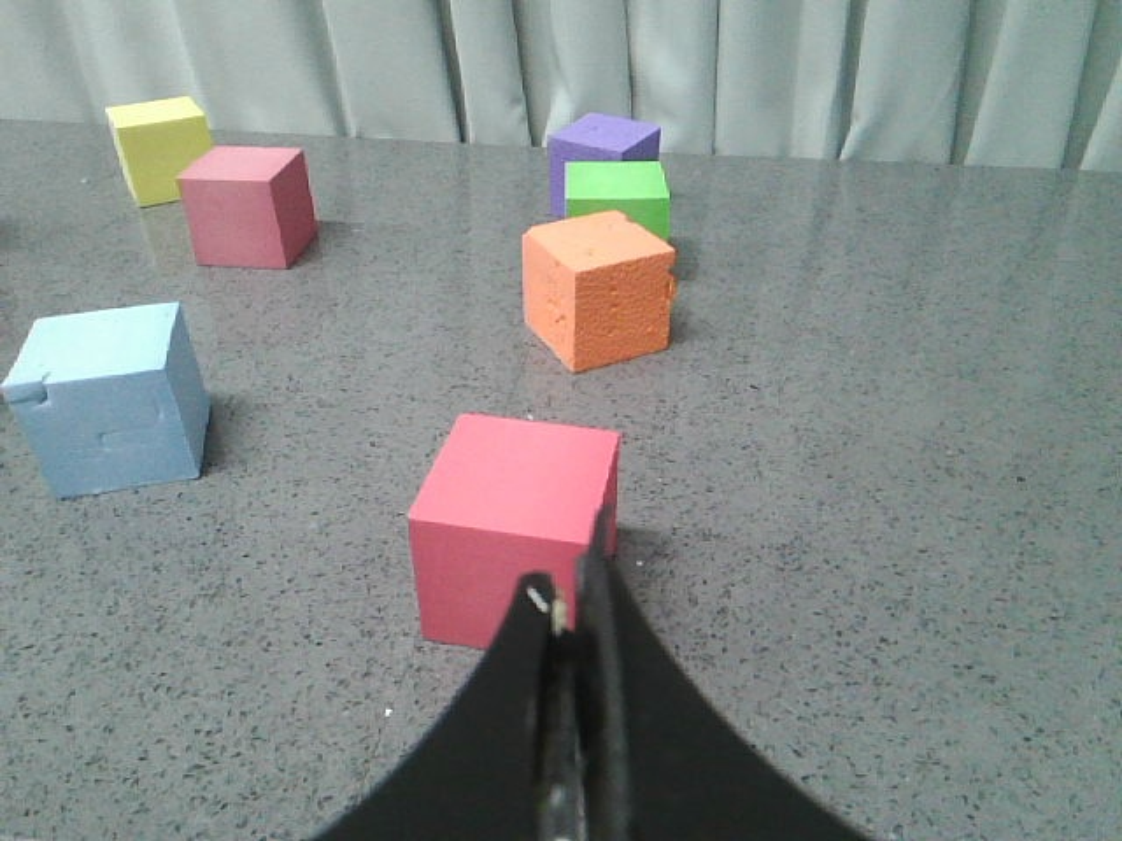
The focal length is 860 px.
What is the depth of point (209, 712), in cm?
29.2
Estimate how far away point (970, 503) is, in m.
0.374
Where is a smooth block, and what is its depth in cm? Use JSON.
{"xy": [107, 398], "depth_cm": 36.0}
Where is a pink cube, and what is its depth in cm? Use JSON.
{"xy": [248, 193], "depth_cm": 53.9}
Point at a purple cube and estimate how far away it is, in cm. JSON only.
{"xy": [598, 135], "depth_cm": 60.2}
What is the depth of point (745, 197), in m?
0.671
